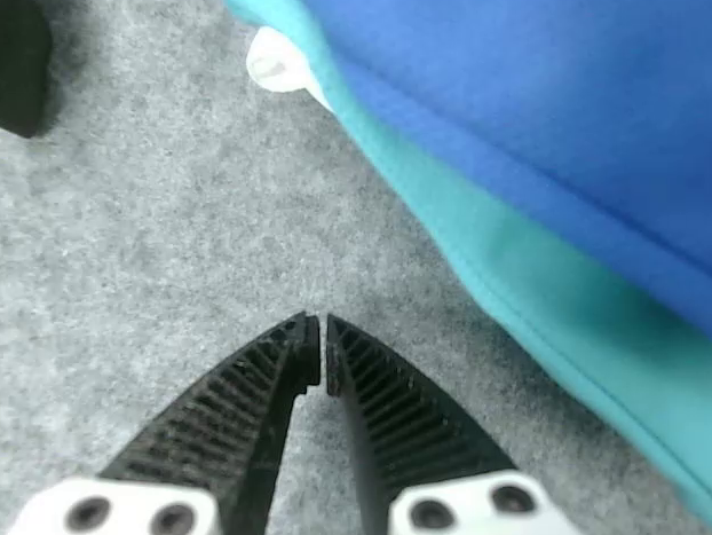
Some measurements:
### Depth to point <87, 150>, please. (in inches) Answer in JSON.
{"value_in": 5.3}

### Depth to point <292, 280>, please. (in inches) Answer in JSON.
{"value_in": 5.3}

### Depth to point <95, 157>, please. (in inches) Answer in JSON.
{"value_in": 5.3}

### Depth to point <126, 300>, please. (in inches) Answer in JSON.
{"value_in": 5.2}

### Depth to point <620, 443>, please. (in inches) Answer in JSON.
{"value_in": 5.3}

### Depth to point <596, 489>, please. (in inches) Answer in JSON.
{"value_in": 5.3}

